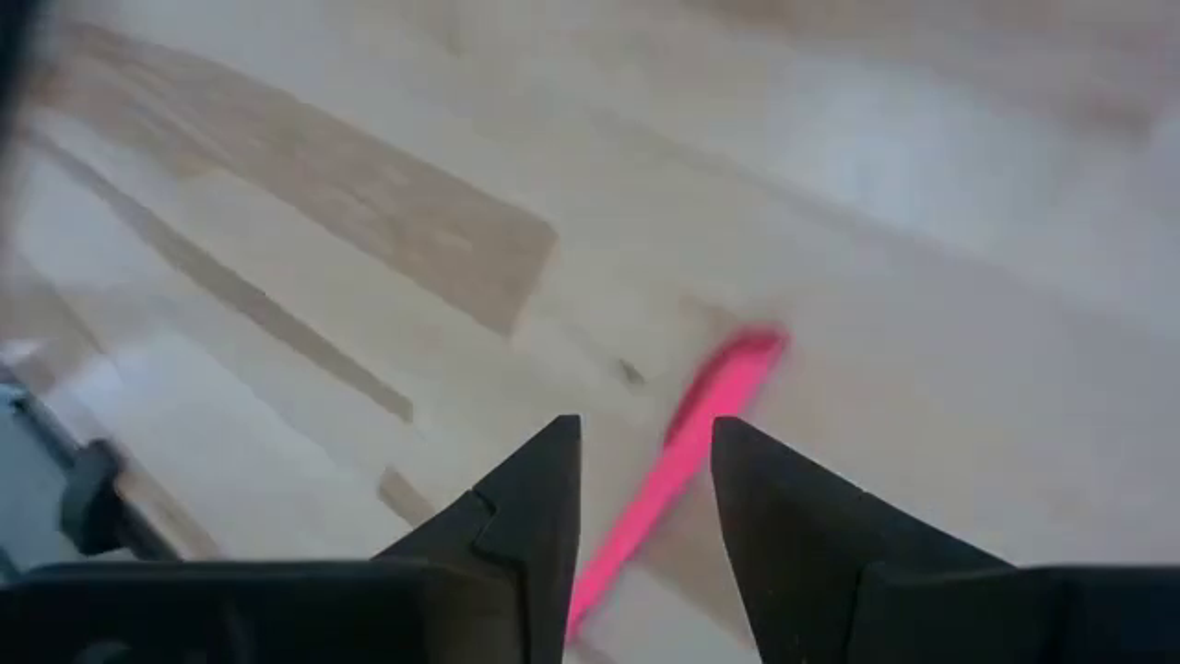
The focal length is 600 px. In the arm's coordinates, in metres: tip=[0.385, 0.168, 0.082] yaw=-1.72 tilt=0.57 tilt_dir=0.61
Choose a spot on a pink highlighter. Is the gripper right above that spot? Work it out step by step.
Pink highlighter: at (734, 371)
Where the gripper would land: (740, 404)
Gap right in the image ≈ -0.003 m
Gap up in the image ≈ 0.011 m
Image right, in the arm's axes = (cos(yaw), sin(yaw)) = (cos(-1.72), sin(-1.72)) = (-0.149, -0.989)
Image up, in the arm's axes = (-sin(yaw), cos(yaw)) = (0.989, -0.149)
Move = gap right × image right + gap up × image up = -0.003 × (-0.149, -0.989) + 0.011 × (0.989, -0.149) = (0.011, 0.001) m
New position = tip + move = (0.385, 0.168) + (0.011, 0.001) = (0.396, 0.169) m
Distance to move = √(0.011² + 0.001²) = 0.011 m
Lined up (within 0.02 m)? 0.011 < 0.02, so yes
